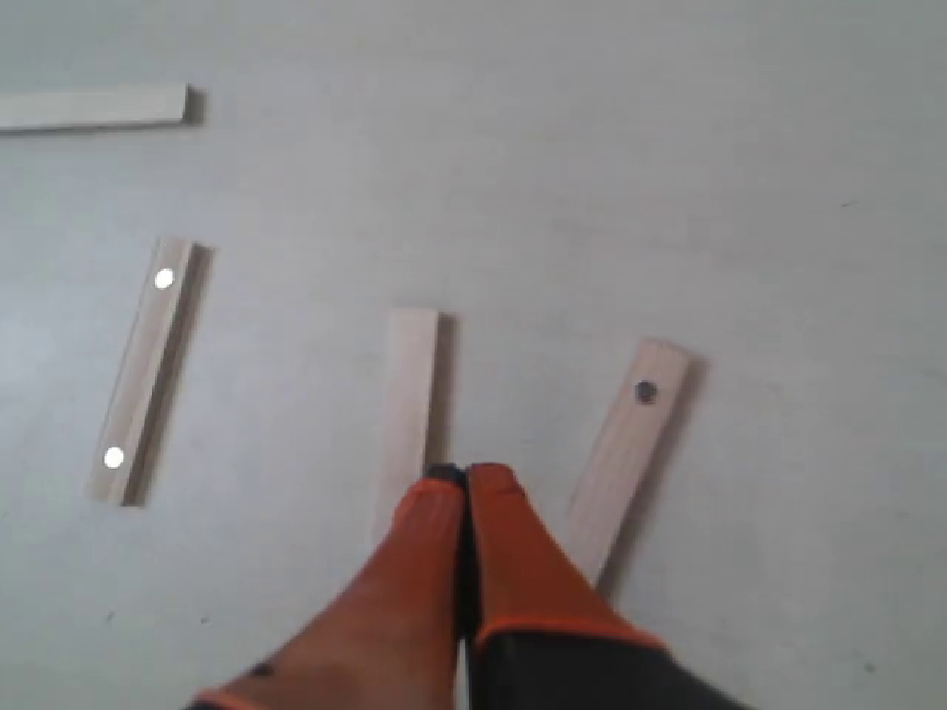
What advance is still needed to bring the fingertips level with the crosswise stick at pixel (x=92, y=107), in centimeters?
24.5 centimeters.
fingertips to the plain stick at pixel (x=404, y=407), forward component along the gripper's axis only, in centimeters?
14.4 centimeters.
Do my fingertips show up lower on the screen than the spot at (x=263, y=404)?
Yes.
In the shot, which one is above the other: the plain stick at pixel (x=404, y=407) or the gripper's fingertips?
The plain stick at pixel (x=404, y=407).
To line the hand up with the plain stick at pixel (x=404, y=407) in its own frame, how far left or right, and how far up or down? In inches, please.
Left by 0.9 inches, down by 2.1 inches.
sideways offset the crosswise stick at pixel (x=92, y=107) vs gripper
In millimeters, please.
Left by 167 millimeters.
